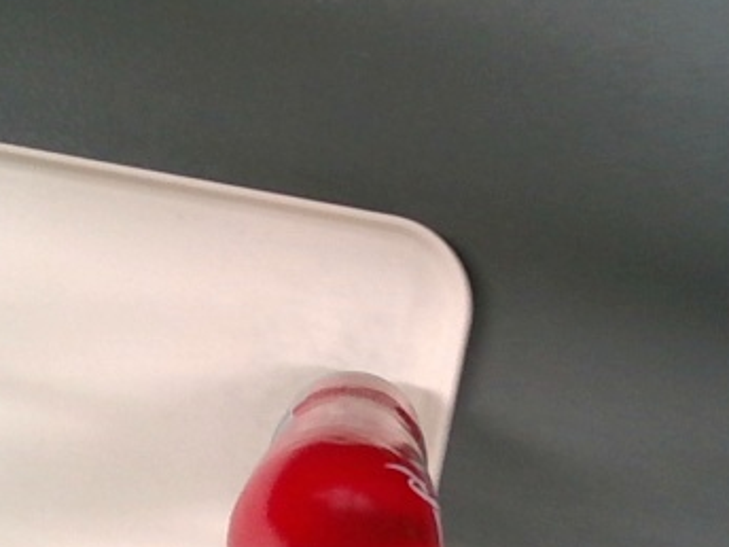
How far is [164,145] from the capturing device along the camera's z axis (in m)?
0.317

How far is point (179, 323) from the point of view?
316 mm

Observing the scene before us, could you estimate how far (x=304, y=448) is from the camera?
7.21 inches

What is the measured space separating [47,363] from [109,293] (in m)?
0.037

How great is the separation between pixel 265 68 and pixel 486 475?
0.177 meters

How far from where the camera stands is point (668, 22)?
310 mm

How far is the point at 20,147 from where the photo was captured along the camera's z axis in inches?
12.51

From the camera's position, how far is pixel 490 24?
0.313m

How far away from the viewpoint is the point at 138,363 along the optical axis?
0.317 metres

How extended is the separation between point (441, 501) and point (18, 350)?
17.6 cm

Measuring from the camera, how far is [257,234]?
1.034 ft

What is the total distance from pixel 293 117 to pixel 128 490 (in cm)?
15.9

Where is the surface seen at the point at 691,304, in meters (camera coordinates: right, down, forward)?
(0.125, 0.012, 0.310)

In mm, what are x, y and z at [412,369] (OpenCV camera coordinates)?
(18, 37, 312)

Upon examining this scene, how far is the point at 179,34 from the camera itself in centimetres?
31.7

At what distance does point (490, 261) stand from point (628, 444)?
0.089 m

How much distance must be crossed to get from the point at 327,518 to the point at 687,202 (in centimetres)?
21.3

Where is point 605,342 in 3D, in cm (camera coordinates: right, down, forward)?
(9.2, 2.7, 31.1)
